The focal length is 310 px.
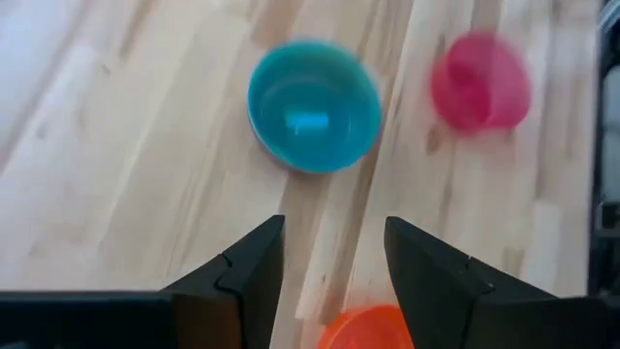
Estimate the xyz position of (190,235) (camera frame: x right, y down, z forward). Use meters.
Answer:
(-0.110, 0.052, 0.282)

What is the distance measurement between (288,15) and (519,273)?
0.406m

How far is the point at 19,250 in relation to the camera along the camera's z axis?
24.6 centimetres

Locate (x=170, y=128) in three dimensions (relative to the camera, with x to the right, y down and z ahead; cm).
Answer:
(-13.3, -4.6, 29.2)

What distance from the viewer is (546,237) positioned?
39.5 centimetres

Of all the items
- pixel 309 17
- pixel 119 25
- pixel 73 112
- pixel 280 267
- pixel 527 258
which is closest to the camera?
pixel 280 267

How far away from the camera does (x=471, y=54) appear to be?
385 millimetres

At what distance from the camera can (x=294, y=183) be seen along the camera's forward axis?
316mm

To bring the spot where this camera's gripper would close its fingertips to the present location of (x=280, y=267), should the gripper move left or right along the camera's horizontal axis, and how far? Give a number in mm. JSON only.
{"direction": "left", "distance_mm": 20}

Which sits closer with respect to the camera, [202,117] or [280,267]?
[280,267]

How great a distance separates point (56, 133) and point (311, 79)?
0.231m

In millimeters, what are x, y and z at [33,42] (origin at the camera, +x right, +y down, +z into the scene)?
(-244, -118, 272)

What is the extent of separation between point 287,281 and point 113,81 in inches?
9.65

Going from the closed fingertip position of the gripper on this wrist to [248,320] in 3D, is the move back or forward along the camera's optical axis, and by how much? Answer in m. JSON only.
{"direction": "back", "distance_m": 0.042}

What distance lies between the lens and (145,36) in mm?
300

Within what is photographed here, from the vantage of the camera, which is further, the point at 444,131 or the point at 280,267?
the point at 444,131

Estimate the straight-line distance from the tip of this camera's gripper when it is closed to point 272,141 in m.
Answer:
0.210

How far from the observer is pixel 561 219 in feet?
1.335

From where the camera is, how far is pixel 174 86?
300mm

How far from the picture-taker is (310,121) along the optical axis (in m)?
0.321

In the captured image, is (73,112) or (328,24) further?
(328,24)

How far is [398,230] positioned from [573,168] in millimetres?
476

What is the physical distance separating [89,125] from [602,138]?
0.646m

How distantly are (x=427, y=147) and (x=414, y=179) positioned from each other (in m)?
0.044

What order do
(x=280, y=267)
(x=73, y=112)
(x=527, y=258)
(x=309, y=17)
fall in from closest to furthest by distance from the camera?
(x=280, y=267), (x=73, y=112), (x=309, y=17), (x=527, y=258)

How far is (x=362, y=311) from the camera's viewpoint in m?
0.313

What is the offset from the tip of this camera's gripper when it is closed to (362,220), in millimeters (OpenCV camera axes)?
(43, 26, 221)
